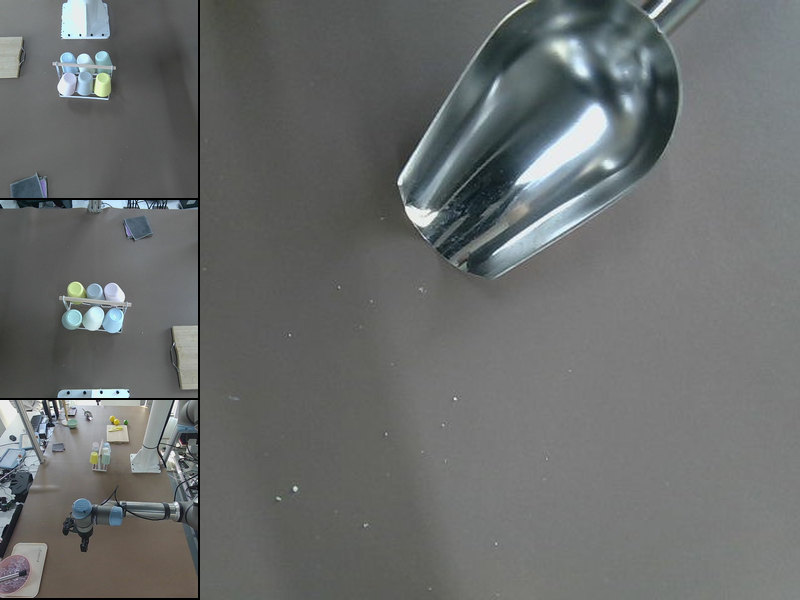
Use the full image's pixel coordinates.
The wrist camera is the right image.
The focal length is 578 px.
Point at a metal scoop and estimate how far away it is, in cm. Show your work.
Pixel: (545, 131)
Edge pixels: (469, 64), (643, 175)
Apparent size = √((643 − 469)² + (175 − 64)²) = 206 px
Actual size ≈ 9.6 cm
Distance = focal length × actual size ÷ apparent size = 578 × 9.6 ÷ 206 = 26.9 cm
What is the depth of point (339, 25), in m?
0.29
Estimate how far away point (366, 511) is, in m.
0.32
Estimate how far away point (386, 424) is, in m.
0.32
